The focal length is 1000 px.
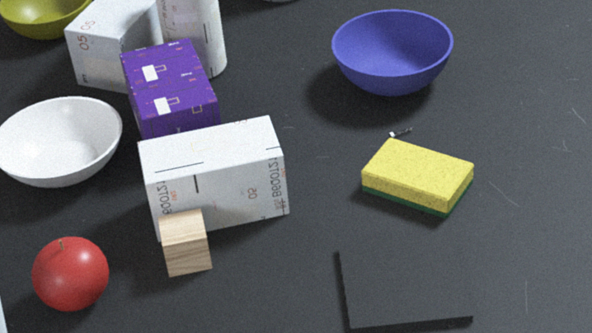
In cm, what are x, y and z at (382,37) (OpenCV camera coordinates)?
(9.6, -14.4, 111.1)

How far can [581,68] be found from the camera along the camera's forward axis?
3.531 feet

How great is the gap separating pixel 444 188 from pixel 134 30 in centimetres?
39.3

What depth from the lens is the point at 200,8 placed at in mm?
1050

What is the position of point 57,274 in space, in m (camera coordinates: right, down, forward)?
(-0.197, 0.089, 0.823)

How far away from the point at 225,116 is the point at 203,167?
0.184 m

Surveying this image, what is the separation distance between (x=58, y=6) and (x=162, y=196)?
461mm

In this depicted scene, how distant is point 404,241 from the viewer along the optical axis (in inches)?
34.72

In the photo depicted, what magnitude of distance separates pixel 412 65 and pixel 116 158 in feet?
1.105

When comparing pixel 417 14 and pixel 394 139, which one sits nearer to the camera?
pixel 394 139

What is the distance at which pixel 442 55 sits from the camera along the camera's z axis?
1067mm

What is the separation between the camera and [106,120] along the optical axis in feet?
3.362

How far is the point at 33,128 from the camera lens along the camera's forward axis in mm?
1033

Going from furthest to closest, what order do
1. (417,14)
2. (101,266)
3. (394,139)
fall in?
(417,14) > (394,139) > (101,266)

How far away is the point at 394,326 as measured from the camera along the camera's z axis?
81.3 cm

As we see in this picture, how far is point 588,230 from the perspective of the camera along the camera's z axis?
0.888 meters
